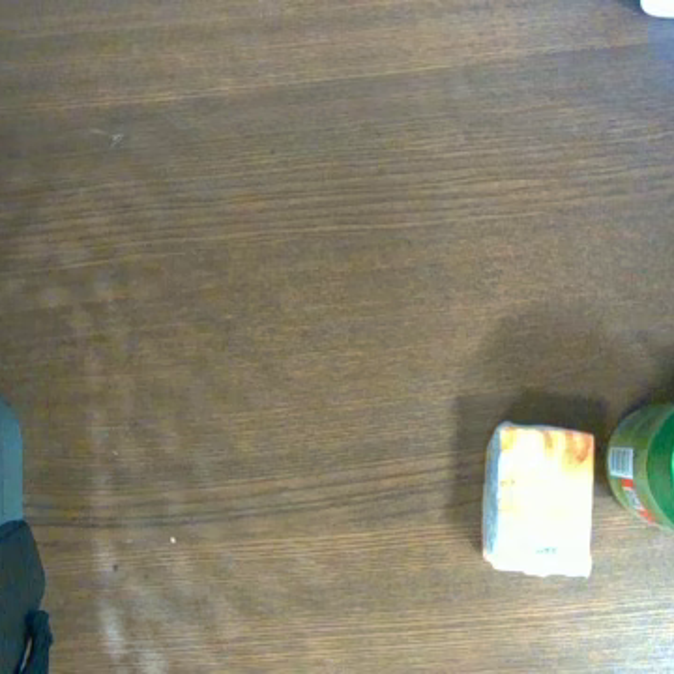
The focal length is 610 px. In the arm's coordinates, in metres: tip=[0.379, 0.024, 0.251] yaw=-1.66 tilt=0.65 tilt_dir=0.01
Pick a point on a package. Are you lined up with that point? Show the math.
Package: pixel (538, 504)
Where the gripper would land if lowered straight down: (382, 483)
Gap right in the image ≈ 0.081 m
Gap up in the image ≈ -0.009 m
Image right, in the arm's axes = (cos(yaw), sin(yaw)) = (cos(-1.66), sin(-1.66)) = (-0.089, -0.996)
Image up, in the arm's axes = (-sin(yaw), cos(yaw)) = (0.996, -0.089)
Move = gap right * image right + gap up * image up = 0.081 * (-0.089, -0.996) + (-0.009) * (0.996, -0.089) = (-0.016, -0.080) m
New position = tip + move = (0.379, 0.024) + (-0.016, -0.080) = (0.363, -0.056) m
Length of the move = sqrt((-0.016)^2 + (-0.080)^2) = 0.082 m
Lined up (within 0.02 m)? 0.082 >= 0.02, so no
